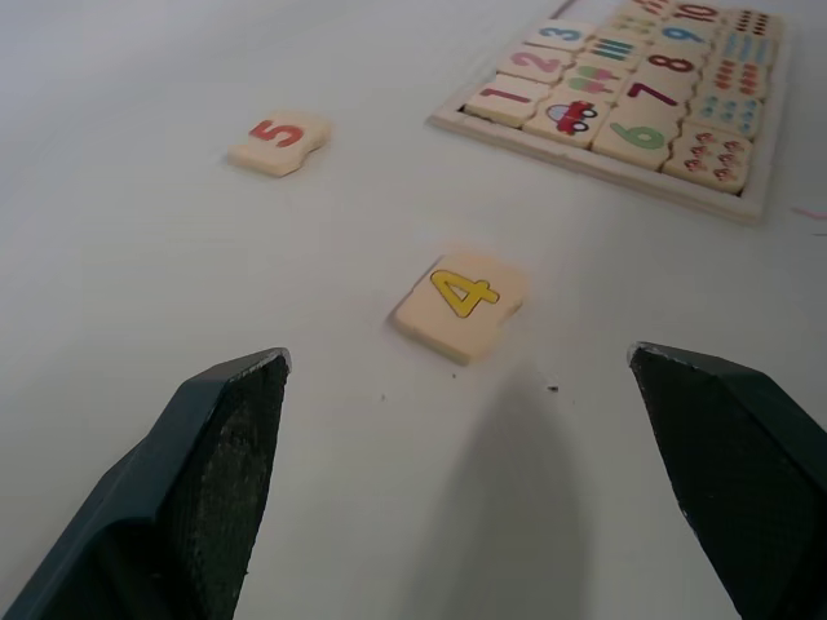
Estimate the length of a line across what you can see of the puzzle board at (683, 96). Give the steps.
Actual span ≈ 12.4 cm
Endpoints: (512, 46), (780, 125)
Span in pixels = sqrt((780 - 512)^2 + (125 - 46)^2) = 279 px
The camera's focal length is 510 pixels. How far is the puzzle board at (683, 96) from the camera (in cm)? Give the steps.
Distance from the camera = focal length * actual span / span in pixels = 510 * 12.4 / 279 = 22.7 cm
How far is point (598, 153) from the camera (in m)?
0.196
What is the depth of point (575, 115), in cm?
20.8
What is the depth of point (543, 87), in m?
0.222
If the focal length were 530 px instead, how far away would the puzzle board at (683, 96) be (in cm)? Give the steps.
Distance from the camera = focal length * actual span / span in pixels = 530 * 12.4 / 279 = 23.6 cm
